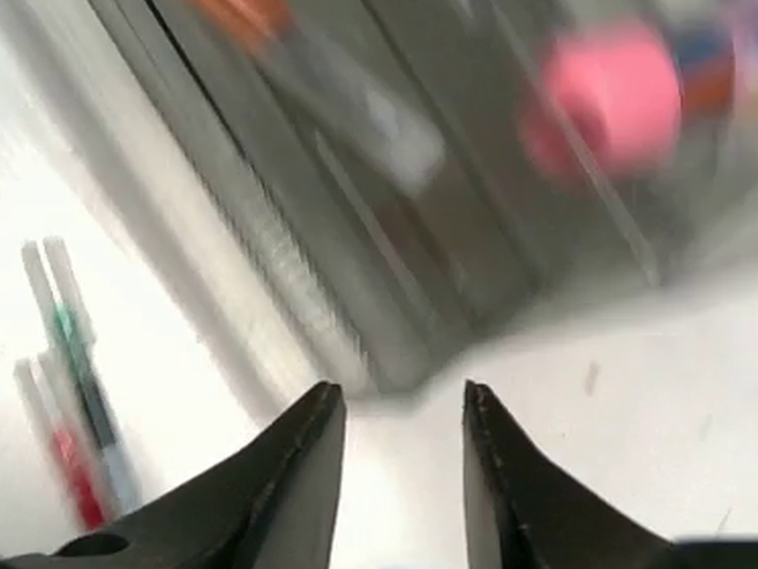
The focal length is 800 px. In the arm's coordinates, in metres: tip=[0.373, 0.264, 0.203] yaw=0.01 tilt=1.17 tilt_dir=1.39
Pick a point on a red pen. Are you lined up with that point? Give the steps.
Red pen: at (66, 450)
Going straight down, the gripper lands at: (229, 458)
Offset right in the image ≈ -0.060 m
Offset up in the image ≈ 0.002 m
Image right, in the arm's axes = (cos(yaw), sin(yaw)) = (cos(0.01), sin(0.01)) = (1.000, 0.010)
Image up, in the arm's axes = (-sin(yaw), cos(yaw)) = (-0.010, 1.000)
Move = offset right × image right + offset up × image up = -0.060 × (1.000, 0.010) + 0.002 × (-0.010, 1.000) = (-0.060, 0.001) m
New position = tip + move = (0.373, 0.264) + (-0.060, 0.001) = (0.313, 0.265) m
Distance to move = √((-0.060)² + 0.001²) = 0.060 m
Lined up (within 0.02 m)? 0.060 ≥ 0.02, so no
